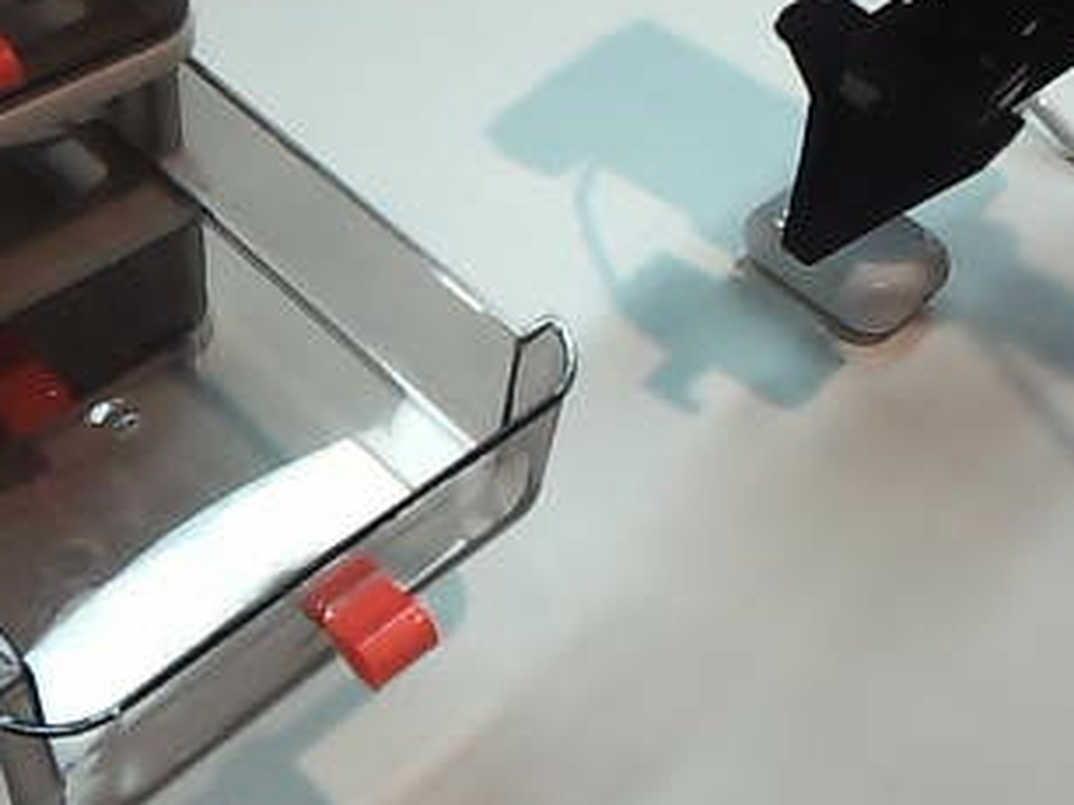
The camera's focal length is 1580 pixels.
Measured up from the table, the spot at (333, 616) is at 3.0 in.
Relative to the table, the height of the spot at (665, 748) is 0.0 in.
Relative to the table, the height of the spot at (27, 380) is 1.2 in.
